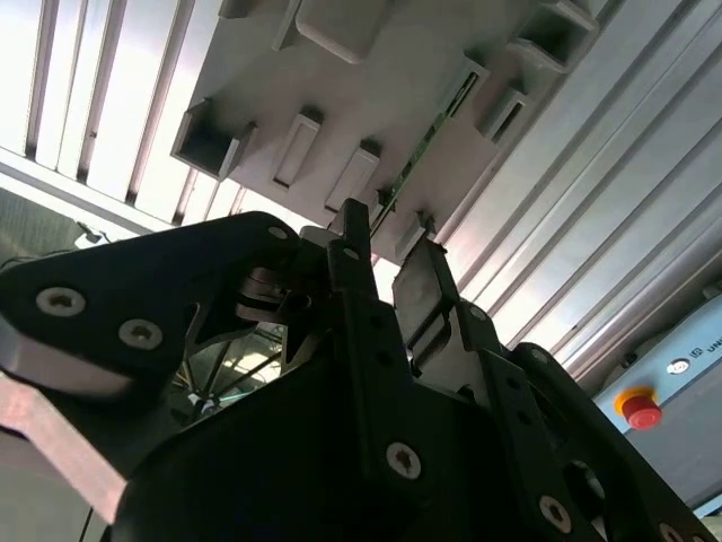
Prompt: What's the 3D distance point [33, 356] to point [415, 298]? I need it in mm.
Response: about 103 millimetres

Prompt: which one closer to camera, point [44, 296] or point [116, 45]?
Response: point [44, 296]

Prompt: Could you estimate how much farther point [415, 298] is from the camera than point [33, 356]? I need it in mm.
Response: about 80 millimetres

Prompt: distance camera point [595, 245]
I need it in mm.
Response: about 363 millimetres

